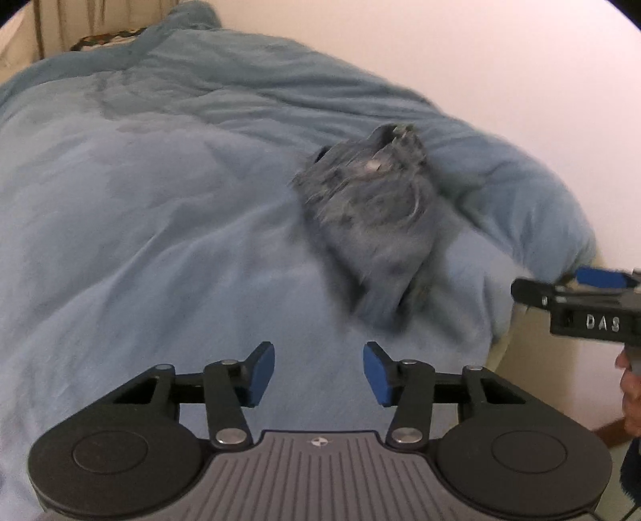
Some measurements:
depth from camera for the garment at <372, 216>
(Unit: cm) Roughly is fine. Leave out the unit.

31

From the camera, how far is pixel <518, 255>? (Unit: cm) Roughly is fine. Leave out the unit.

41

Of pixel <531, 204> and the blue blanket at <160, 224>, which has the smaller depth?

blue blanket at <160, 224>

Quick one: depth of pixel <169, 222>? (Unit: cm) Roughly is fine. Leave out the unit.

30

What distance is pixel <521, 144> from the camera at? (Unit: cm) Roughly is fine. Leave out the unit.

50

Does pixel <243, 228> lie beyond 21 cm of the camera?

yes

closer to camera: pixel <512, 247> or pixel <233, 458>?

pixel <233, 458>

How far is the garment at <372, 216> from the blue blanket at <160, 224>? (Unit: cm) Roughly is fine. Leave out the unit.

23

